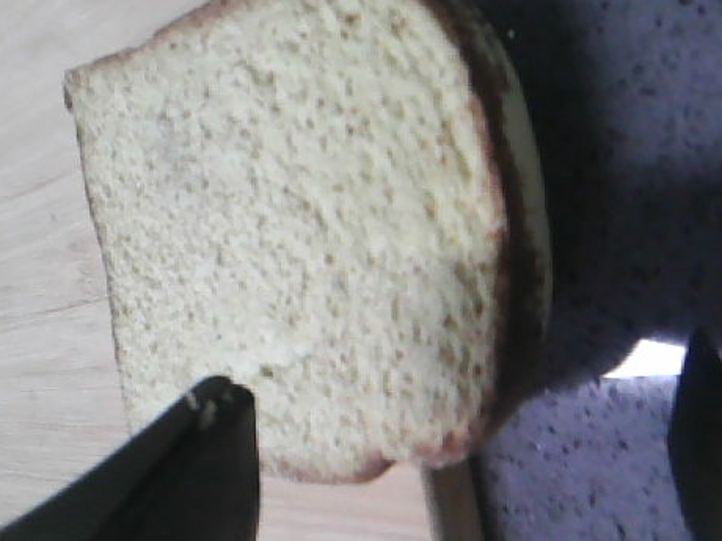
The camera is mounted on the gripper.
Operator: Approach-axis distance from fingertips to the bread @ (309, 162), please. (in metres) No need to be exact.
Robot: 0.06 m
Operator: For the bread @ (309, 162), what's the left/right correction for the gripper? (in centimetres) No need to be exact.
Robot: Left: 3 cm
